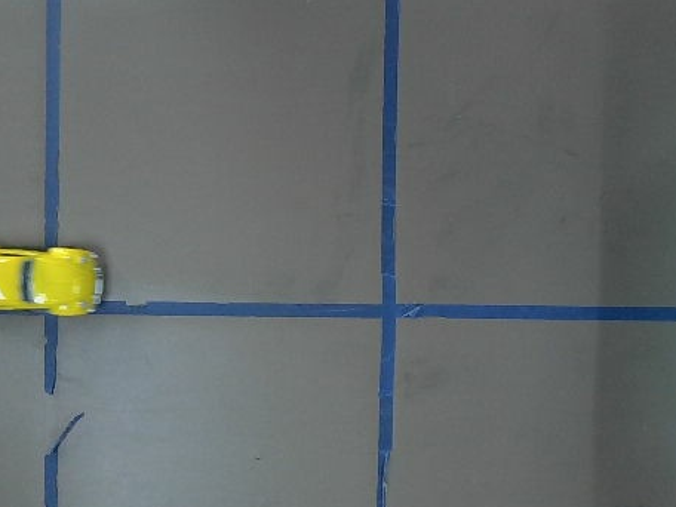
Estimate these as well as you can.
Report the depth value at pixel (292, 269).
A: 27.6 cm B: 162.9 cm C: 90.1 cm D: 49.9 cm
D
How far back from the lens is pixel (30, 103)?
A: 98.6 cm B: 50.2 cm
B
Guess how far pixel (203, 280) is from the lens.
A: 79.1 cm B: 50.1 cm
B
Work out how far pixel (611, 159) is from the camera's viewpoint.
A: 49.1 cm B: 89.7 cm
A
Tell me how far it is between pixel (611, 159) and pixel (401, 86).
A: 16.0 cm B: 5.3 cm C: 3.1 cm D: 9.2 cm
A
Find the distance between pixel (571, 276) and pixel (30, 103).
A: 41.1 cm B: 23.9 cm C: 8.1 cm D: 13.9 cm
A
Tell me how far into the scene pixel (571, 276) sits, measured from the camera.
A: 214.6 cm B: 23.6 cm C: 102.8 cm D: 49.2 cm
D
